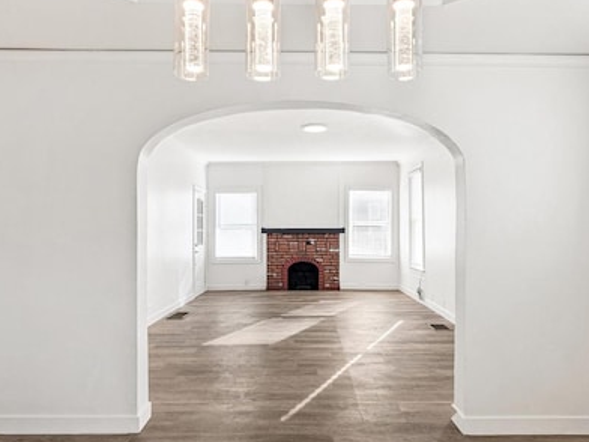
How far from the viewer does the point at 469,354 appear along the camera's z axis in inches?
125

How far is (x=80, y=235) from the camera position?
10.5 feet

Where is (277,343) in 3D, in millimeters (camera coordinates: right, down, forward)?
(-189, 1360, 5577)

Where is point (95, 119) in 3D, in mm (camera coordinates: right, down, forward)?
(-1242, -630, 3228)

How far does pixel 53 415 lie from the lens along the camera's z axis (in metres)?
3.19

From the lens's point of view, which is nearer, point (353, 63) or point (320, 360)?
point (353, 63)

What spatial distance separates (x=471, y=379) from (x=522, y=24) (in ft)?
6.90

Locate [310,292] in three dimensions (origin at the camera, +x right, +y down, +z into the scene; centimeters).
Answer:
(31, 140, 989)

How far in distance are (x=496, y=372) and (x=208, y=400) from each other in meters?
2.06

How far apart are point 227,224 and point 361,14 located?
7.88 meters

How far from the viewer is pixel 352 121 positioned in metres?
6.28

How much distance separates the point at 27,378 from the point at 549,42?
377 cm

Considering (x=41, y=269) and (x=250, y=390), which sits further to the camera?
(x=250, y=390)

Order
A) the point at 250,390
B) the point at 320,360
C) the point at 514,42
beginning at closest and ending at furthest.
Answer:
the point at 514,42
the point at 250,390
the point at 320,360

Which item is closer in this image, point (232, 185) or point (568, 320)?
point (568, 320)

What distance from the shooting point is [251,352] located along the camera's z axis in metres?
5.20

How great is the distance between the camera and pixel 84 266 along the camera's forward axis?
3205 millimetres

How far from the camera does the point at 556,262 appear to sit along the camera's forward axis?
3.16m

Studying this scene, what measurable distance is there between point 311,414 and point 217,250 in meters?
7.09

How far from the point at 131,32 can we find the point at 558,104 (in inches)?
103

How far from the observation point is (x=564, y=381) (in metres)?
3.15

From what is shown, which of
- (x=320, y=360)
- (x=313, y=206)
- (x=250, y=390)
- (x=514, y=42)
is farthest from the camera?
(x=313, y=206)

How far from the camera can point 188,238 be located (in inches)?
346
